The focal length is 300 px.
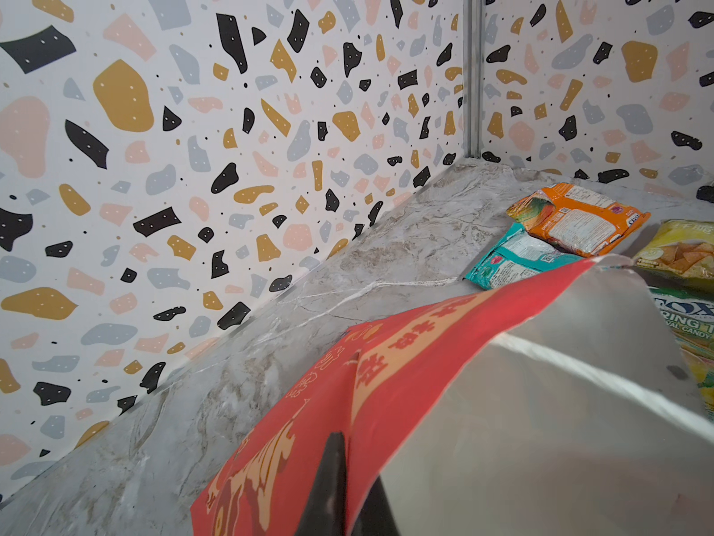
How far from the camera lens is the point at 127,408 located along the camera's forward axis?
0.454 meters

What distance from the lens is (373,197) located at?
62.9cm

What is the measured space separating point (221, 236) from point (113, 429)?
300mm

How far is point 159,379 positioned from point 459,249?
0.532 metres

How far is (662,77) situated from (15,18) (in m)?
0.785

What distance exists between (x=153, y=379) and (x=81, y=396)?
0.281 feet

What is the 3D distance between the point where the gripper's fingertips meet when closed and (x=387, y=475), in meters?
0.123

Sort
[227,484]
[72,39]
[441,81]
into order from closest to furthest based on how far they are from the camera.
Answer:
[227,484] → [72,39] → [441,81]

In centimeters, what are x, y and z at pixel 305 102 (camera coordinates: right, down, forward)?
(-8.1, -23.7, 46.7)

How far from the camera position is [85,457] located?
39.3cm

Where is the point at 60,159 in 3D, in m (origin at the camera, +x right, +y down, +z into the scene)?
(-0.318, -0.109, 0.319)

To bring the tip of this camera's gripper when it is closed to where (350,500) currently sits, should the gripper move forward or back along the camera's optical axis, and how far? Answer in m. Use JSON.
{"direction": "back", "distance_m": 0.027}

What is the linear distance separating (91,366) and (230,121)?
0.370 meters

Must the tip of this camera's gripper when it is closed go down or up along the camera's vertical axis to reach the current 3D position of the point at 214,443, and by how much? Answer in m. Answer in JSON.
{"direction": "down", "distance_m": 0.152}

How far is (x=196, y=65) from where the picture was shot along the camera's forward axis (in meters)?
0.368

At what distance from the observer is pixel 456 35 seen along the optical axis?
0.616 metres

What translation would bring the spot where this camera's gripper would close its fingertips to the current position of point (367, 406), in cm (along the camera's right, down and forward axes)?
(0.5, -1.3, 0.0)

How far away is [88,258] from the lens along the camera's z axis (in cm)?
36.4

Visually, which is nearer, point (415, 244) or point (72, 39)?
point (72, 39)

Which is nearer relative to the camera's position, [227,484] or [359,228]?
[227,484]

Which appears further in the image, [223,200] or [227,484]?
[223,200]

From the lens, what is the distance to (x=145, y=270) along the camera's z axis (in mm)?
408

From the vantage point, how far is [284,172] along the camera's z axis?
0.487 meters

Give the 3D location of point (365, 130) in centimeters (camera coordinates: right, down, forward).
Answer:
(1.4, -23.4, 55.6)

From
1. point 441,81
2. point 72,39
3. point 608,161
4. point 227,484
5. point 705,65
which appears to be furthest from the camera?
point 441,81

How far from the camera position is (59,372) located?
0.384m

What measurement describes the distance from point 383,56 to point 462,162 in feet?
0.964
